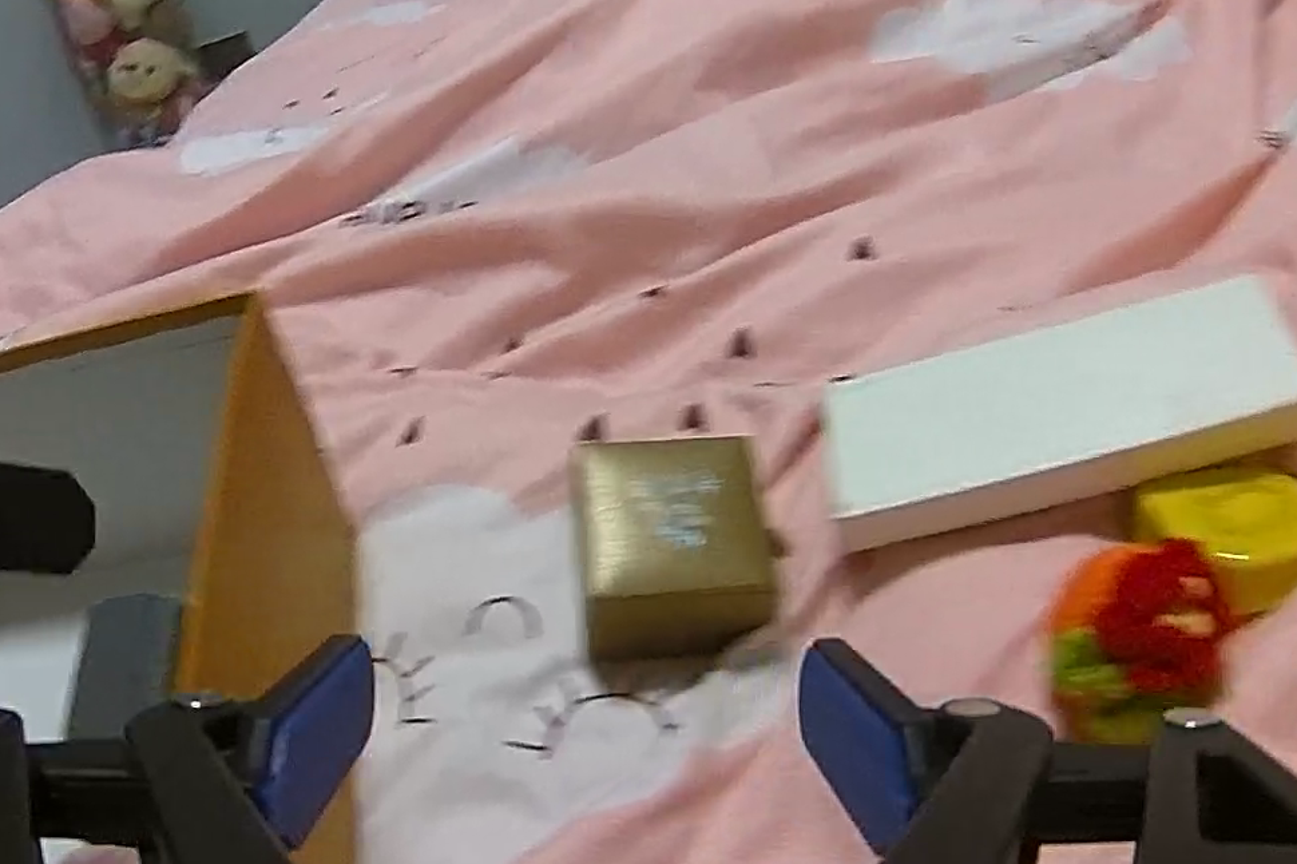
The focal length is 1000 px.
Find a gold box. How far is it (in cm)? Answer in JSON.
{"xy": [673, 546], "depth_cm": 30.2}
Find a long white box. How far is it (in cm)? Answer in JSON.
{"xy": [1063, 427], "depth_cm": 27.0}
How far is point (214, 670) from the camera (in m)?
0.217
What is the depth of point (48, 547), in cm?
14.4
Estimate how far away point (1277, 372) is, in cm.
24.5
